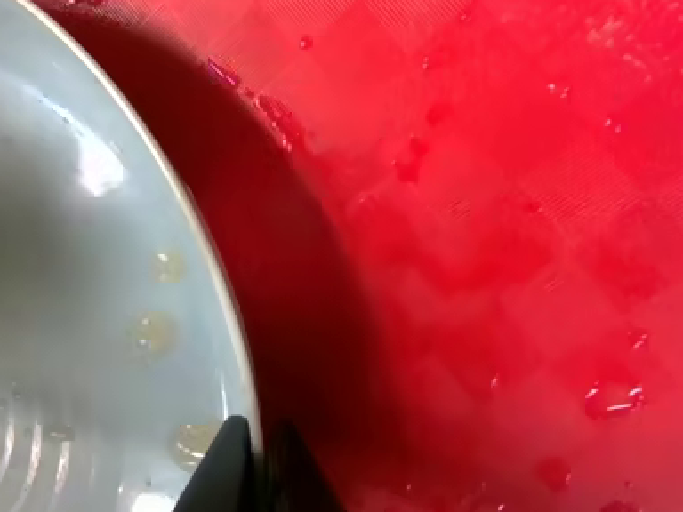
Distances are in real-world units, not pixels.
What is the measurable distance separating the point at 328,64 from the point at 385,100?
0.011 metres

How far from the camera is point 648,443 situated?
0.302 ft

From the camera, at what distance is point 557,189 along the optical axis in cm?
9.0

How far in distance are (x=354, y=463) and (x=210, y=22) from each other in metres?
0.080

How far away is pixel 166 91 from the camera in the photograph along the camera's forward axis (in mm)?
100

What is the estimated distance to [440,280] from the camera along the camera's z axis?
95 millimetres

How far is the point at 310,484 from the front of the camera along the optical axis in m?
0.070

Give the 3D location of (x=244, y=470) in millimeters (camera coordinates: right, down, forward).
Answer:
(-13, 27, 74)

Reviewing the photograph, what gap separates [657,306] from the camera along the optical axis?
0.293ft

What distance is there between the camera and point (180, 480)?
10.1cm

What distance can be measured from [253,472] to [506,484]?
0.042 m

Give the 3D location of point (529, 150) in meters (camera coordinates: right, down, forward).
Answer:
(0.027, -0.016, 0.090)

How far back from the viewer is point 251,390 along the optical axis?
94 mm

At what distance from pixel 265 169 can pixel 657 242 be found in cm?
5.9

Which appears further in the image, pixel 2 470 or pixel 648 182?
pixel 2 470

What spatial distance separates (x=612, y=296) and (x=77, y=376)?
0.298ft

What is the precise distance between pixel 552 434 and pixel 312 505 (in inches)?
1.80

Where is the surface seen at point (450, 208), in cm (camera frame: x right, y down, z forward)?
(1.7, -0.7, 9.3)

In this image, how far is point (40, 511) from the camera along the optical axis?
0.353 ft
